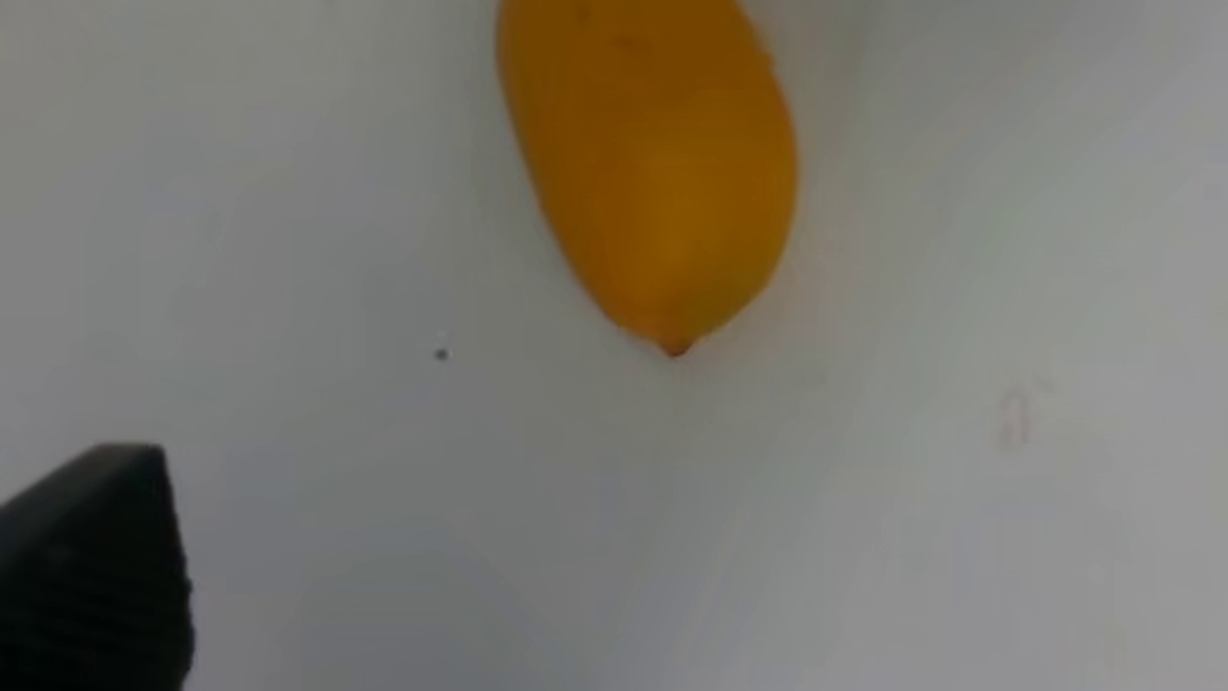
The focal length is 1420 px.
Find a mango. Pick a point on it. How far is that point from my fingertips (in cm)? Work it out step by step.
Where the fingertips would meet: pixel (804, 552), depth: about 12.0 cm
Mango: pixel (642, 90), depth: about 32.0 cm
Forward = object depth - fingertip depth = 32.0 - 12.0 = 20.0 cm
Right of the fingertips: about -2.9 cm
Down from the fingertips: about -5.3 cm
Total distance = sqrt(forward^2 + right^2 + down^2) = sqrt(20.0^2 + (-2.9)^2 + (-5.3)^2) = 20.9 cm
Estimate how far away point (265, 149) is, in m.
0.39
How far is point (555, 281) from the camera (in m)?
0.37
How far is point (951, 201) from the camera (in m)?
0.36
